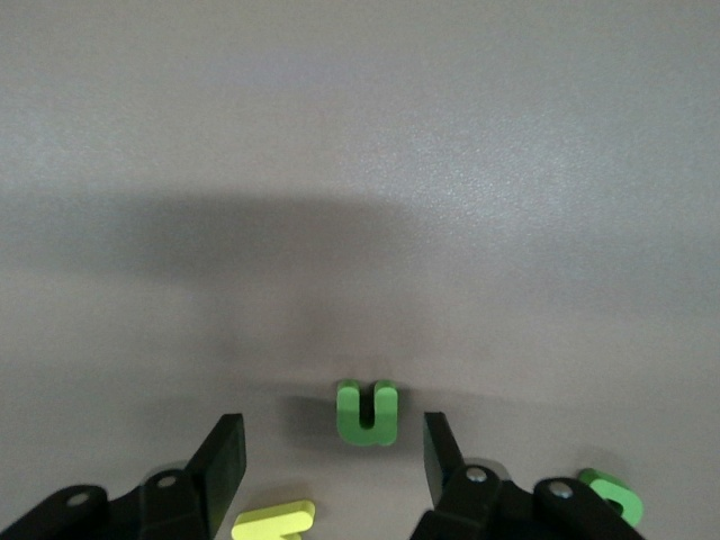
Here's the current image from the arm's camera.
Comparing the surface at 465,388 with the surface at 537,505, the object at greater depth is the surface at 465,388.
The range from the camera to the surface at 592,294 is 16.4 cm.
The segment joining the surface at 398,432 and the surface at 465,388 has a length of 3.2 cm.
The scene depth at the surface at 188,360 is 17.0 cm.
The straight-line distance between the surface at 188,360 and the surface at 537,505 is 13.0 cm.
The surface at 514,118 is at a depth of 15.5 cm.
Along the camera's viewing axis, the surface at 398,432 is 17.4 cm out.
